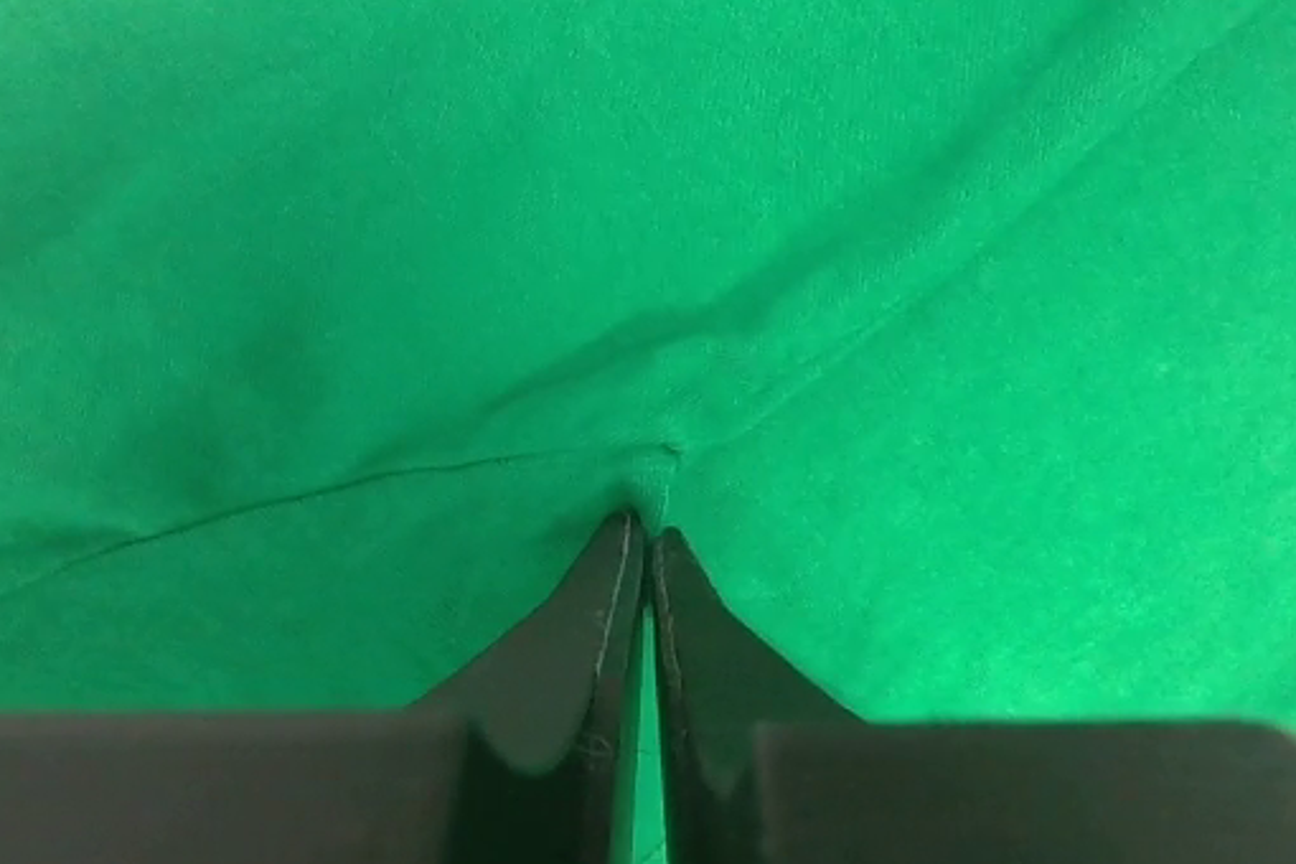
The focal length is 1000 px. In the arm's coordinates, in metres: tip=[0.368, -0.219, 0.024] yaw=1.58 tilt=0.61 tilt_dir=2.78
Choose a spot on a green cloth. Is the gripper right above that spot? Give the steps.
Green cloth: at (951, 209)
Spot straight below the gripper: (631, 526)
Gap right in the picture ≈ 0.048 m
Gap up in the picture ≈ 0.048 m
Picture right, in the arm's axes = (cos(yaw), sin(yaw)) = (cos(1.58), sin(1.58)) = (-0.009, 1.000)
Picture up, in the arm's axes = (-sin(yaw), cos(yaw)) = (-1.000, -0.009)
Move = gap right * picture right + gap up * picture up = 0.048 * (-0.009, 1.000) + 0.048 * (-1.000, -0.009) = (-0.048, 0.048) m
Goal = tip + move = (0.368, -0.219) + (-0.048, 0.048) = (0.320, -0.171) m
Distance to move = sqrt((-0.048)^2 + 0.048^2) = 0.068 m
Lined up (within 0.02 m)? 0.068 >= 0.02, so no
